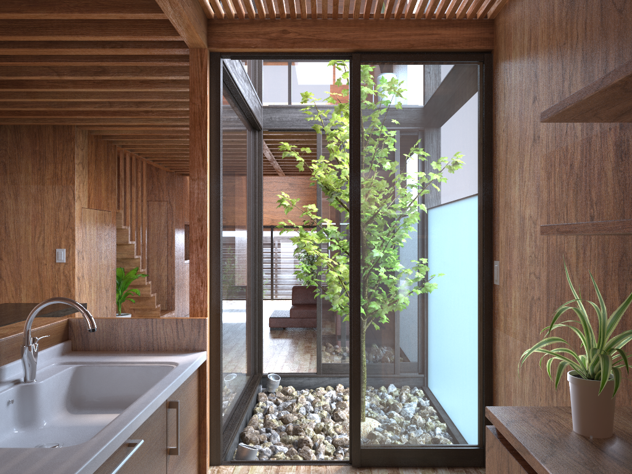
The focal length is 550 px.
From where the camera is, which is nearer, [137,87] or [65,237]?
[137,87]

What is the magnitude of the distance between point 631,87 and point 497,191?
171 centimetres

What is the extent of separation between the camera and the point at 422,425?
301cm

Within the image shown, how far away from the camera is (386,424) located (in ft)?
9.88

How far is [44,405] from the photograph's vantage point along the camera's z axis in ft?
5.82

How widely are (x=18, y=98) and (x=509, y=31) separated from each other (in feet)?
11.3

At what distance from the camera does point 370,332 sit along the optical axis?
301 centimetres

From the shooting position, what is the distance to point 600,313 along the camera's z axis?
1.37 m

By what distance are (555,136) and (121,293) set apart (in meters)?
5.57

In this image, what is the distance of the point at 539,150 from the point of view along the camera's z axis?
7.68 feet

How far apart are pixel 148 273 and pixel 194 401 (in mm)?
6667

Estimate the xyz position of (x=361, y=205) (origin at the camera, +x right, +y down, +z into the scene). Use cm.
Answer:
(20, -19, 301)

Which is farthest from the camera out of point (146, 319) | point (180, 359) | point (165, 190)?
point (165, 190)

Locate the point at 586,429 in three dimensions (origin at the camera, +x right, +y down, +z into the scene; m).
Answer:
(0.64, 0.46, 1.34)

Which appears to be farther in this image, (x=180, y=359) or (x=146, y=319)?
(x=146, y=319)

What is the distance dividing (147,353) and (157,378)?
194 millimetres

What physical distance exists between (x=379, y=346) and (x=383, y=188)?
87cm

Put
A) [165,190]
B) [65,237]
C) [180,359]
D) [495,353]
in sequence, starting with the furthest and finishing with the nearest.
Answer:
1. [165,190]
2. [65,237]
3. [495,353]
4. [180,359]

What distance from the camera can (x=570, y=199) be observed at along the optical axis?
205 cm

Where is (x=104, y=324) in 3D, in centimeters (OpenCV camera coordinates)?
(-89, 34, 221)

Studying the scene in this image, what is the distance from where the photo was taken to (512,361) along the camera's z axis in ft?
8.80

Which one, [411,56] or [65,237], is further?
[65,237]

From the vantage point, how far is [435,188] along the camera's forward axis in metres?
3.01
